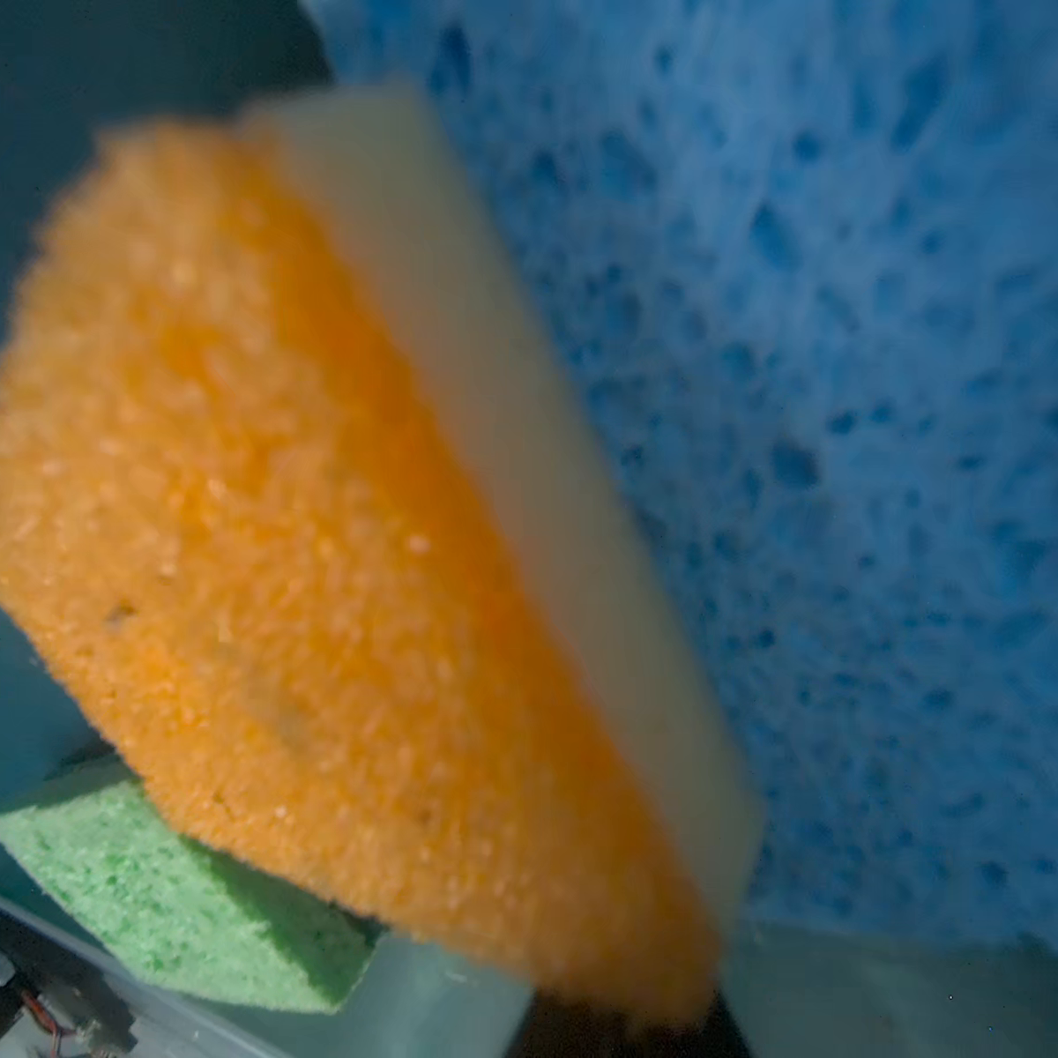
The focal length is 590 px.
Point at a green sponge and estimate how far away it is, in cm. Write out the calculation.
Pixel: (216, 931)
Opposite edges: (24, 800), (340, 1006)
Size in the image = √((340 - 24)² + (1006 - 800)²) = 377 px
Physical size ≈ 9.4 cm
Distance from the camera = focal length × physical size / size in the image = 590 × 9.4 / 377 = 14.7 cm
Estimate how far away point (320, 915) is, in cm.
13.7
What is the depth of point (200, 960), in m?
0.154
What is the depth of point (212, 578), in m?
0.062
